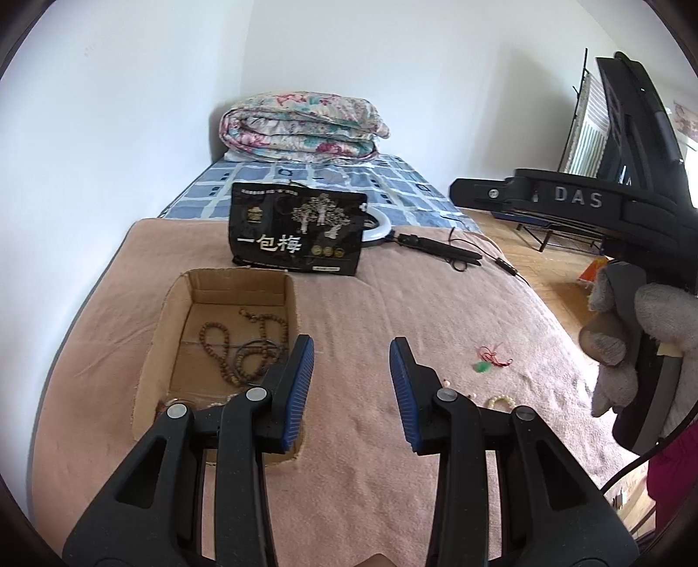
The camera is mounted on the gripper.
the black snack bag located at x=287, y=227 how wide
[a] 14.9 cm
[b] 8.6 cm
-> a
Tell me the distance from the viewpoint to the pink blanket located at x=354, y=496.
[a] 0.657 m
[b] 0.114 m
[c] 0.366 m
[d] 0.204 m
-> d
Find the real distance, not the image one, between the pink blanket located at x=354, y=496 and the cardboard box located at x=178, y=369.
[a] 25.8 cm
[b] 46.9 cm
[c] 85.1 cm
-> a
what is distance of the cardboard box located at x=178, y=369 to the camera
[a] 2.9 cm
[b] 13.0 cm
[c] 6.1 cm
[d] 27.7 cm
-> d
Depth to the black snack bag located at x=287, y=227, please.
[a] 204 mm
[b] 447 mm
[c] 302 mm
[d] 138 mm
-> b
